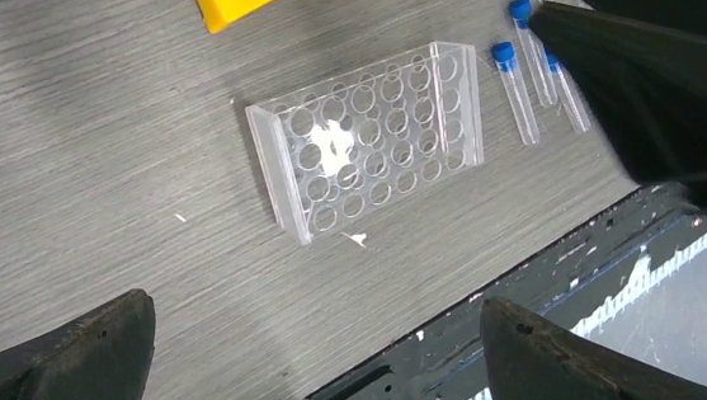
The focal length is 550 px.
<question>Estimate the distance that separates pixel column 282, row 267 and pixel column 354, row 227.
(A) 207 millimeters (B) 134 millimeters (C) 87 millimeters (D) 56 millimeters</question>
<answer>D</answer>
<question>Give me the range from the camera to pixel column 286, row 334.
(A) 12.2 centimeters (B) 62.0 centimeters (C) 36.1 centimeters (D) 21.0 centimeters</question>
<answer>C</answer>
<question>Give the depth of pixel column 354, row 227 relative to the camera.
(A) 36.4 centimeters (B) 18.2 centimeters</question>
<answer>A</answer>
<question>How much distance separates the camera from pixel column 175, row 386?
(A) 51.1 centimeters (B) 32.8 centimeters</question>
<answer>B</answer>
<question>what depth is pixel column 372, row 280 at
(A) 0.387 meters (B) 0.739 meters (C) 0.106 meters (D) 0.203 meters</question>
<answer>A</answer>
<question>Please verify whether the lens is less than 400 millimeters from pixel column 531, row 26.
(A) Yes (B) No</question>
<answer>A</answer>
